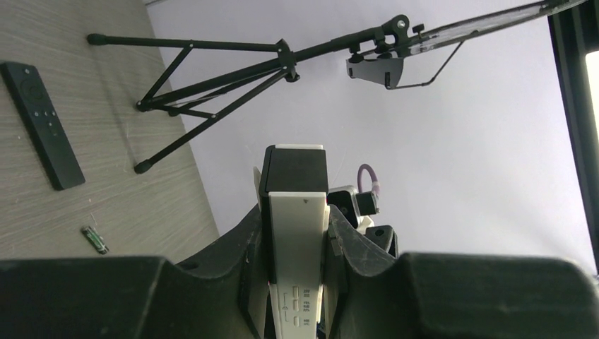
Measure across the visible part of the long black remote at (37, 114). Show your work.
Real size ≈ 15.1 cm
Opposite edges: (14, 62), (69, 187)
Size in the image = sqrt((69 - 14)^2 + (187 - 62)^2) = 137 px
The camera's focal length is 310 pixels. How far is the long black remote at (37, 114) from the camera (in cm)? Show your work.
Distance = focal length * real size / size in the image = 310 * 15.1 / 137 = 34.2 cm
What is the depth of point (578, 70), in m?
1.948
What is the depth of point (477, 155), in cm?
78.2
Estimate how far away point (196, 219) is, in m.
0.686
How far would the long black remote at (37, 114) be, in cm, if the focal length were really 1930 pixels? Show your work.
Distance = focal length * real size / size in the image = 1930 * 15.1 / 137 = 212.7 cm
